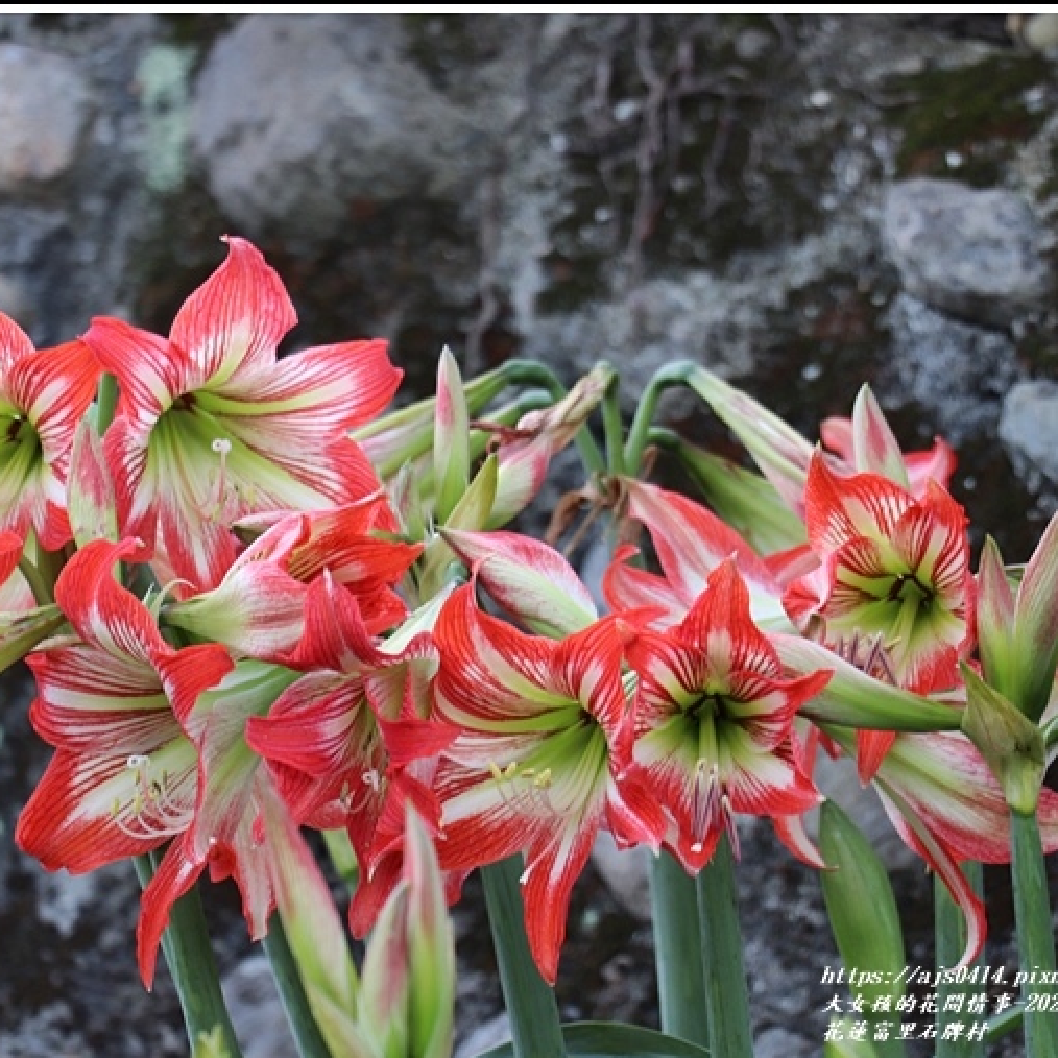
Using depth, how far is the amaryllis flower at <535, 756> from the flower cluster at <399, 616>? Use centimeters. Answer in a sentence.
I get 9.9 cm.
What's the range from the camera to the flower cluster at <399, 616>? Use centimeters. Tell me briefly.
Around 116.9 cm.
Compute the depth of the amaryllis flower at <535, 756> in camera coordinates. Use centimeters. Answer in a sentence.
I'd estimate 120.6 cm.
